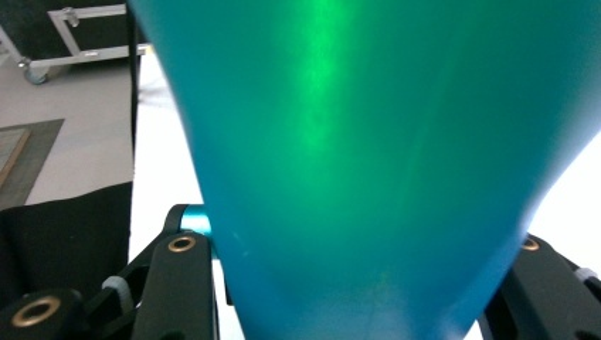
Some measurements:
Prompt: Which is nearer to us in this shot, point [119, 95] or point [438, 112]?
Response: It's point [438, 112].

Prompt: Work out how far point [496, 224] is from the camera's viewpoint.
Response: The depth is 0.05m.

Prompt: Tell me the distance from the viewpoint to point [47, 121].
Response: Roughly 1.43m.

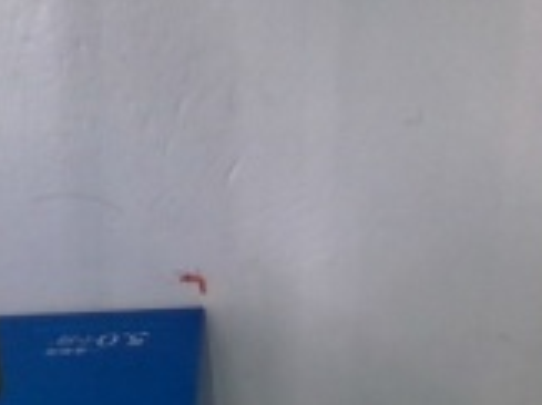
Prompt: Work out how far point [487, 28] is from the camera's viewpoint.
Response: The depth is 0.26m.

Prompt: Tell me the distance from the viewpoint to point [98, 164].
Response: Roughly 0.26m.

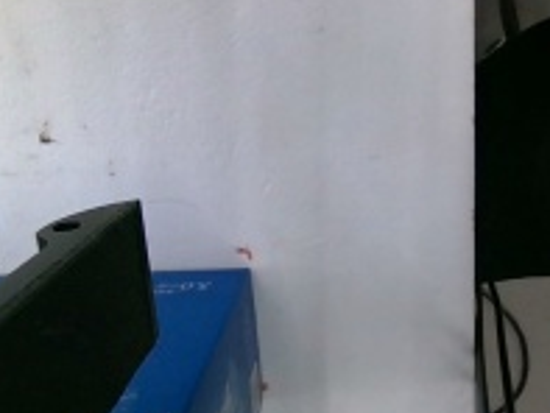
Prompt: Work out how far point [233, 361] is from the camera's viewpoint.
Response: The depth is 0.33m.

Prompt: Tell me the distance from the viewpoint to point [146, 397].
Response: Roughly 0.26m.

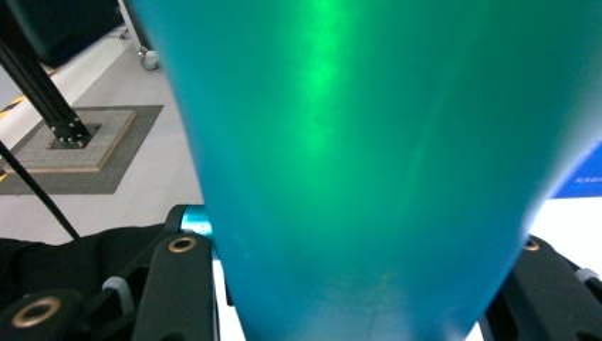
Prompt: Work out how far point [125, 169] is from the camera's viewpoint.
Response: The depth is 1.30m.

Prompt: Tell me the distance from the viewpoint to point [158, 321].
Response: Roughly 0.05m.

